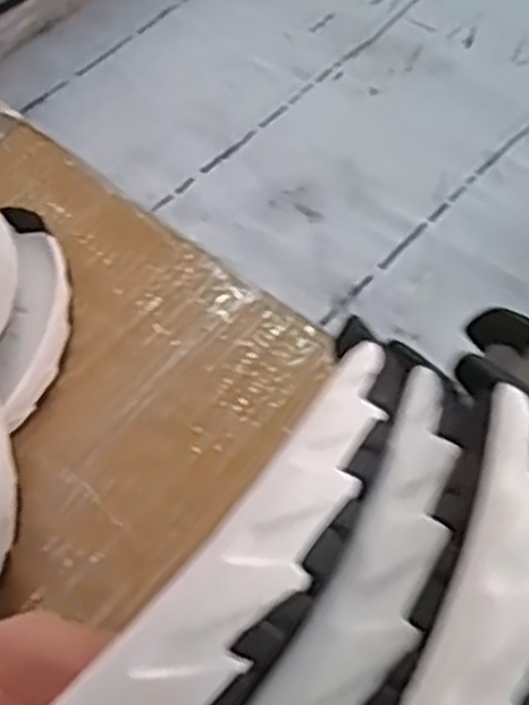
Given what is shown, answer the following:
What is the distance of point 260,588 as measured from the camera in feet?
0.626

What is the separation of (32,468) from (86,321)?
0.084 m

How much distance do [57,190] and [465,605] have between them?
14.76 inches

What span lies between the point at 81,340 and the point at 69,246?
2.32 inches

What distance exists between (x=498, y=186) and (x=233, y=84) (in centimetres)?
18.8

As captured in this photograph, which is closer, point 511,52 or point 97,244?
point 97,244

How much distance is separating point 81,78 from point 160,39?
0.069 m

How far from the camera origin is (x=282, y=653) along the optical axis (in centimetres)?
19.7

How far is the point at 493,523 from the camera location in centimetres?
19.2

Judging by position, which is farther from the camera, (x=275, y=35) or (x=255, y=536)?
(x=275, y=35)

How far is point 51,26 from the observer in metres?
0.614

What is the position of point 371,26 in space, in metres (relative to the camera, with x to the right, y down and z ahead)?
(0.076, -0.235, 0.636)

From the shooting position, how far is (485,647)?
18.2cm

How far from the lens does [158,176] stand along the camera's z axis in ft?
1.827

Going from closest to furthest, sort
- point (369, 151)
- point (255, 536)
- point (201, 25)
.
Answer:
point (255, 536) → point (369, 151) → point (201, 25)

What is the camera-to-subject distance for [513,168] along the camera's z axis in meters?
0.569

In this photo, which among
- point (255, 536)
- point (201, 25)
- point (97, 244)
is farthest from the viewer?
point (201, 25)

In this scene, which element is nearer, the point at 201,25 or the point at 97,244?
the point at 97,244

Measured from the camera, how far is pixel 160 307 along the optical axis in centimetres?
46.3

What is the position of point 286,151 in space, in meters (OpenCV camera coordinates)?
(0.013, -0.130, 0.570)

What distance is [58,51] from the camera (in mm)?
606

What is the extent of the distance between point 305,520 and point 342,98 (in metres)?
0.453

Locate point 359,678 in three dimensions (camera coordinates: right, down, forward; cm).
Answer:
(1.9, 6.7, 19.4)
